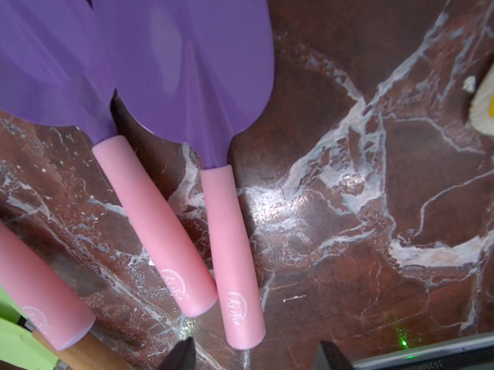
From which side should air be blown at the pink handle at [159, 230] to move it away from the photo's middle, left or right?
Answer:
right
Suppose you trimmed away the left half of the picture. Would most of the pink handle remain?
Answer:
no
If you scatter-plot the objects' pixel coordinates on matplotlib's default y-up axes without inverting them, which of the pink handle or the purple shovel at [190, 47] is plotted lower?
Answer:
the purple shovel
After applying np.flipud to the image, which would appear lower, the purple shovel or the pink handle?
Answer:
the purple shovel
